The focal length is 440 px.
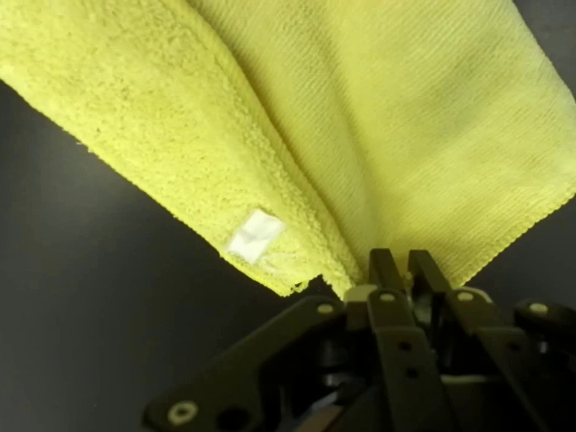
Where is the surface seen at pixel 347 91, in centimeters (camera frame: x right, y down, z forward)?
(2.3, -4.9, 17.2)

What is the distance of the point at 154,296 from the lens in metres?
0.281

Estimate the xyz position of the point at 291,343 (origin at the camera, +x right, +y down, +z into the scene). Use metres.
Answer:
(0.001, 0.030, 0.104)

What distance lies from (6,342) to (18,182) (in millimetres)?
155

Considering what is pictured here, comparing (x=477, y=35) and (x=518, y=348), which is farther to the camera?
(x=477, y=35)

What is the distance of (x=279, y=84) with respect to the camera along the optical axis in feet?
0.566

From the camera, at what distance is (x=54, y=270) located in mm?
277

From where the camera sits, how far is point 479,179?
17.4 centimetres

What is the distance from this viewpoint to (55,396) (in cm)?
36.2

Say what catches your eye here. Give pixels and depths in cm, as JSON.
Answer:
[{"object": "cloth", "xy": [445, 108], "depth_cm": 16.8}, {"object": "label", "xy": [255, 234], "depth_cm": 22.9}]

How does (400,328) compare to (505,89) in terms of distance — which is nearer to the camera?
(400,328)

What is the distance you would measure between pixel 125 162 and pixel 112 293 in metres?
0.111

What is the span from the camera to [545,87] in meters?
0.159

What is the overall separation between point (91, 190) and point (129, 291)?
0.249ft

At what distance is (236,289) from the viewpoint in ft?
0.880

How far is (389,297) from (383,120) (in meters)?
0.078

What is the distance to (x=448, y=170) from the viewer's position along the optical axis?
0.572 ft

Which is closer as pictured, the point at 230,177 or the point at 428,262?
the point at 428,262
